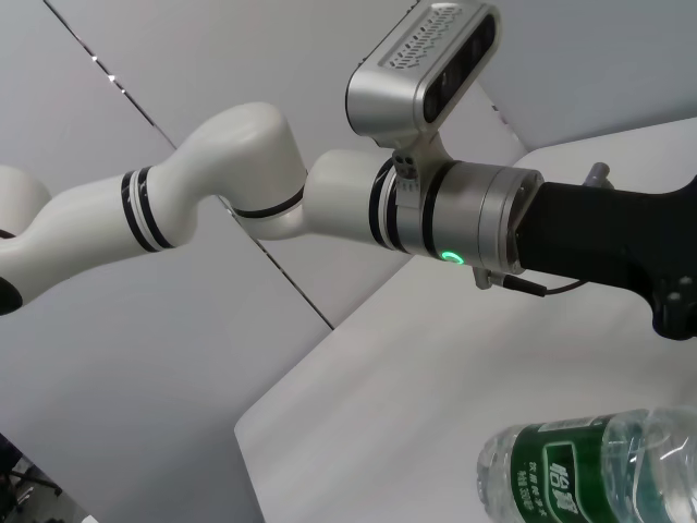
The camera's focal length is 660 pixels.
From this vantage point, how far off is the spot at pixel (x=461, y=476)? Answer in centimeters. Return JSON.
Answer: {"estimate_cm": 47.5}
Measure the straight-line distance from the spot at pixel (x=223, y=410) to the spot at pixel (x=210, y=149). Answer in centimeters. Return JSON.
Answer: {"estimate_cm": 54.0}
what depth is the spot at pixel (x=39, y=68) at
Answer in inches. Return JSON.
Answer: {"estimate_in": 31.4}
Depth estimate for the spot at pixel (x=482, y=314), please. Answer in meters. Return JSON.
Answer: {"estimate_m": 0.663}
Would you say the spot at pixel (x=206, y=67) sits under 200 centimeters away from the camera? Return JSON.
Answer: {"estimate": true}
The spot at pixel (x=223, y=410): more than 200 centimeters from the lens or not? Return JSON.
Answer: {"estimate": false}
